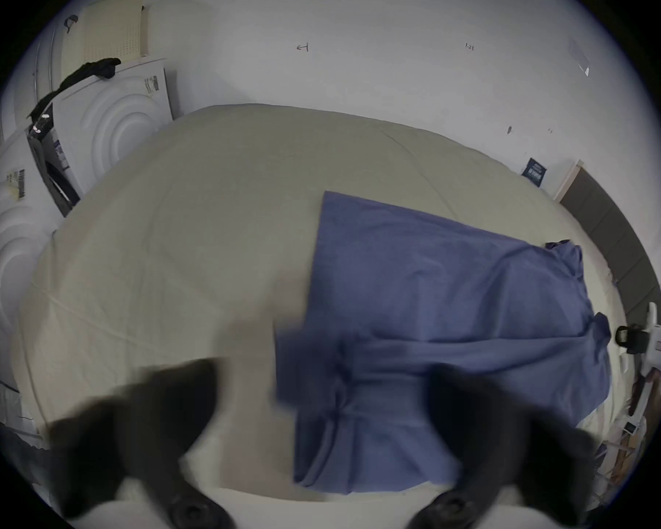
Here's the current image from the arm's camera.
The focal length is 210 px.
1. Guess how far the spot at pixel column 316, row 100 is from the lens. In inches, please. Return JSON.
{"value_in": 27.1}
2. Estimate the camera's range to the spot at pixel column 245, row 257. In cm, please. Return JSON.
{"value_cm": 19.2}
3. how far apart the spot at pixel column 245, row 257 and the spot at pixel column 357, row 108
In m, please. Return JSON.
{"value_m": 0.846}
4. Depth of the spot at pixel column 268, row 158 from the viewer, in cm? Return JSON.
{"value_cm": 32.0}
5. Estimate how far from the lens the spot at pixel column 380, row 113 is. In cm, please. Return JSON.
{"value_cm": 70.6}
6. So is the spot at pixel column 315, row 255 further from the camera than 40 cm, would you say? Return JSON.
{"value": false}
